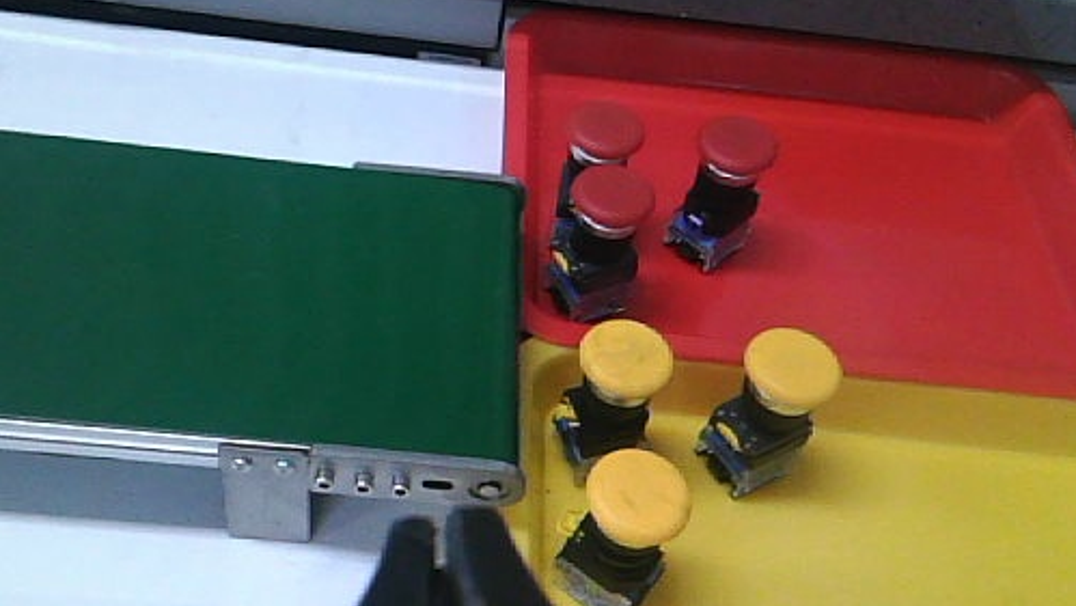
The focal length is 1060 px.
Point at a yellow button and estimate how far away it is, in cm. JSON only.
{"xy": [635, 488], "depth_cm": 38.3}
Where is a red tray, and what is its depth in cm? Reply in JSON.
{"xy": [936, 229], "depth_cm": 59.2}
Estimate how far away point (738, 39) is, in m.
0.622
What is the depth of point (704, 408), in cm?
49.5
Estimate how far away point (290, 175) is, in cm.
47.7
